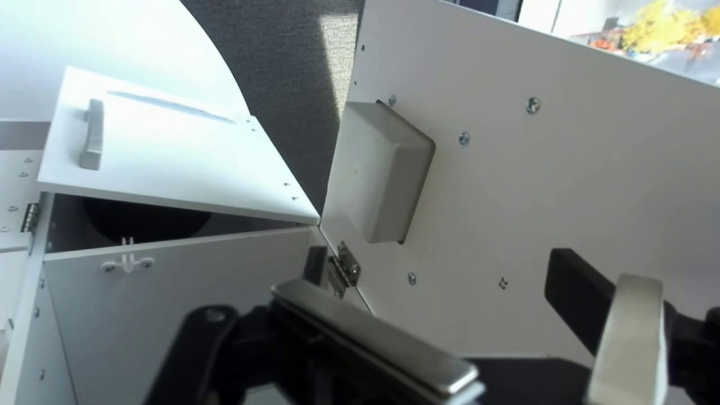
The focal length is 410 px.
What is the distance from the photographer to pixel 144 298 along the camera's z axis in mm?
393

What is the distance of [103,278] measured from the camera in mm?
365

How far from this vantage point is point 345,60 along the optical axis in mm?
1535

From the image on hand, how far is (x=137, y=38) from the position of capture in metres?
0.592

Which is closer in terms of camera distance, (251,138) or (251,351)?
(251,351)

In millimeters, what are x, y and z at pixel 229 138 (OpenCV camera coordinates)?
(-174, -88, 541)

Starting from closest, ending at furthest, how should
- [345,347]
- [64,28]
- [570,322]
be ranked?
[345,347] < [570,322] < [64,28]

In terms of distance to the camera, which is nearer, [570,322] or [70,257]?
[570,322]

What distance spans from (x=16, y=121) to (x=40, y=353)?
1.237 feet

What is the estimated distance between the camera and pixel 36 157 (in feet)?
1.480

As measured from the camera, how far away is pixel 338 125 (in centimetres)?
167.0

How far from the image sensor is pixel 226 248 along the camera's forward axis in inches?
16.14

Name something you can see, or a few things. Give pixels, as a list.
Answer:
- swung-out tall door [505, 186]

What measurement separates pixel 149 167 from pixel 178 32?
310 mm

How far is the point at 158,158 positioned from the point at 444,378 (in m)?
0.419

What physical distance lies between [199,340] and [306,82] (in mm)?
1510

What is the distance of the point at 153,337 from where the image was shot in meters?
0.418

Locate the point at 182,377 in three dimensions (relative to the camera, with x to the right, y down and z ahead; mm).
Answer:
(-34, 33, 78)
